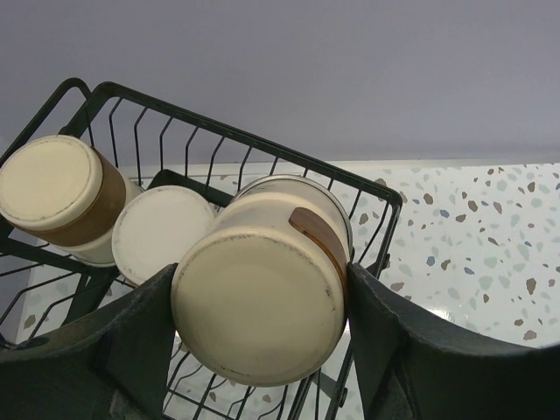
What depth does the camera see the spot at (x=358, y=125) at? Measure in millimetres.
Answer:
476 millimetres
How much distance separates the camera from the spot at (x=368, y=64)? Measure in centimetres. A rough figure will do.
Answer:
37 centimetres
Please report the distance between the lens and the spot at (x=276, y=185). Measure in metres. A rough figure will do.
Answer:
0.16 metres
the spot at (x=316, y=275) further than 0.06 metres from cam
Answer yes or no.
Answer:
yes
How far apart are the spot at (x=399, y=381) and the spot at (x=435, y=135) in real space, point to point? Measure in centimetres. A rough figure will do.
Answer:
49 centimetres
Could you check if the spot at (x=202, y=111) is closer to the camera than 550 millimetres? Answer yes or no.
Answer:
yes
